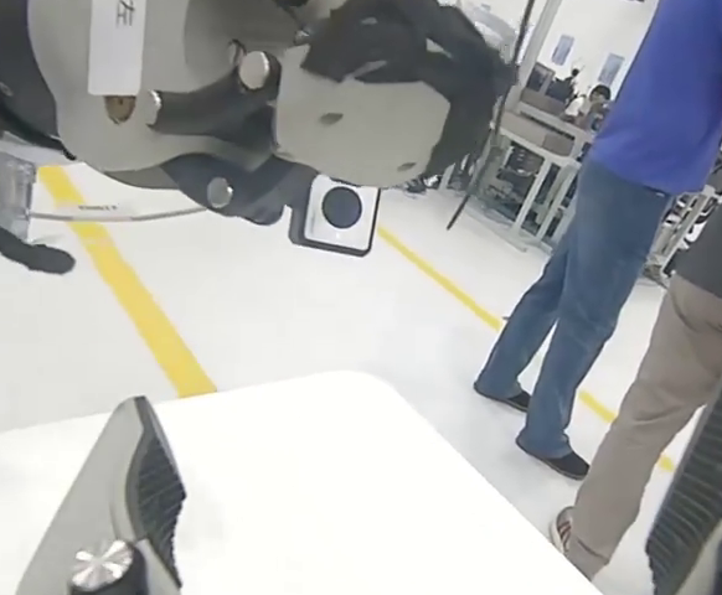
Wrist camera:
From the viewpoint of this photo, the surface at column 710, row 493 is 7.6cm away.
Looking at the surface at column 102, row 521 and the surface at column 364, row 264, the one further back is the surface at column 364, row 264.
The surface at column 315, row 218 lies at a distance from the surface at column 106, row 493 of about 17.6cm.
For the surface at column 503, row 408 versus the surface at column 315, row 218, the deeper object is the surface at column 503, row 408.
From the surface at column 364, row 264 to the surface at column 503, row 408 it is 104.1cm.
Along the optical axis, the surface at column 181, row 378 is offset behind the surface at column 106, row 493 by 148.2cm.
